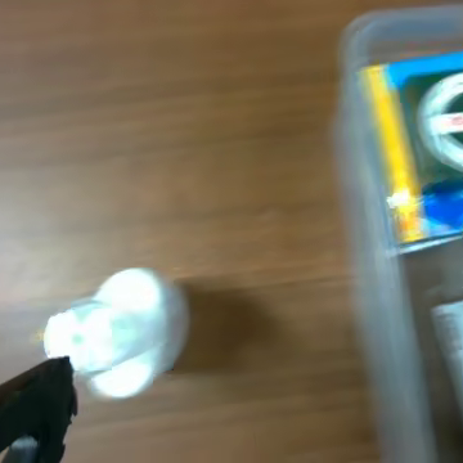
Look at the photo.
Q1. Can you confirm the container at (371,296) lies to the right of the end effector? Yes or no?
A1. yes

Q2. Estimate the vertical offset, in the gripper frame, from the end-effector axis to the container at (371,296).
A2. down 10.2 centimetres

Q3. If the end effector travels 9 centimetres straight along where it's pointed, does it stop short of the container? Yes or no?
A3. yes

